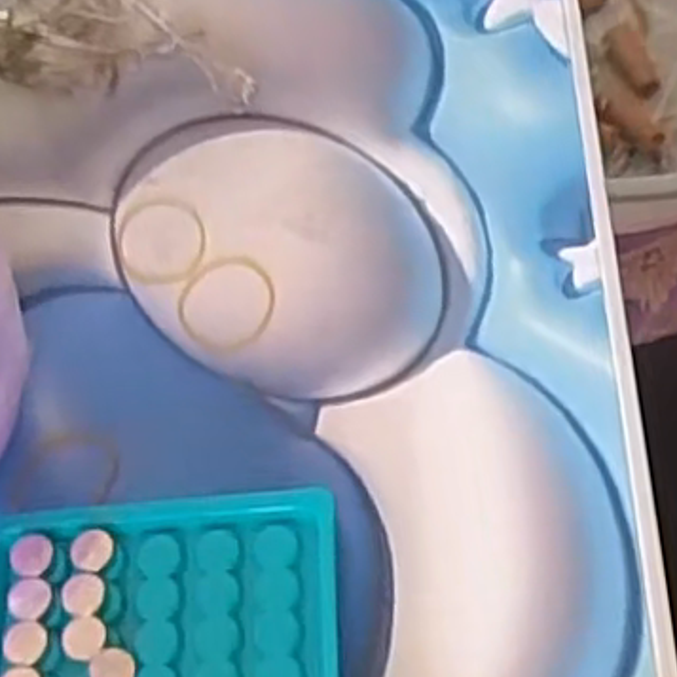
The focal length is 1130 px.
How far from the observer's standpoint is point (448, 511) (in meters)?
0.320

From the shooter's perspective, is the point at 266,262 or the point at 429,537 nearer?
the point at 429,537

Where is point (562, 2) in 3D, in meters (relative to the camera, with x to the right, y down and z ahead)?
(0.081, -0.122, 0.413)

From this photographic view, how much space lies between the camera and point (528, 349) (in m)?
0.339

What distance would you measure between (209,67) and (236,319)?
9.8 cm

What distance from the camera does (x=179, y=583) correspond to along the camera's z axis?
0.295m

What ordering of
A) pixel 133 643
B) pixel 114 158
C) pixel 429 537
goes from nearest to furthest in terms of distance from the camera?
1. pixel 133 643
2. pixel 429 537
3. pixel 114 158

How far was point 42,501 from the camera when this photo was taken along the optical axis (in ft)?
1.087

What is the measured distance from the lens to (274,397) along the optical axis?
1.112ft

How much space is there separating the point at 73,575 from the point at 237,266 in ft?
0.385

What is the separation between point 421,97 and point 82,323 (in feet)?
0.460

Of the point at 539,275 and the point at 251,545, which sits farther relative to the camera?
the point at 539,275

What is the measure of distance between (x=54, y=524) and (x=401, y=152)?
17.0 centimetres

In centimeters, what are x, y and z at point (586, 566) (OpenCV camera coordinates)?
(6.9, 6.3, 30.8)

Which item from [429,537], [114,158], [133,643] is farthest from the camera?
[114,158]

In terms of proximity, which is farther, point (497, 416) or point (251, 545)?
point (497, 416)

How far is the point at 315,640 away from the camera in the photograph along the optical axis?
0.286 meters

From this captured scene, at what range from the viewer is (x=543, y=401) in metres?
0.331

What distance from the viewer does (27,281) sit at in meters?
0.365

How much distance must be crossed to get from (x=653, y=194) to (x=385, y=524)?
0.302 m

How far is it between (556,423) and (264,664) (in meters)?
0.110

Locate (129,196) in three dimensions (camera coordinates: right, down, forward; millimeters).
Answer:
(-70, -48, 384)

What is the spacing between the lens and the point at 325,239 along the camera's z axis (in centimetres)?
36.7
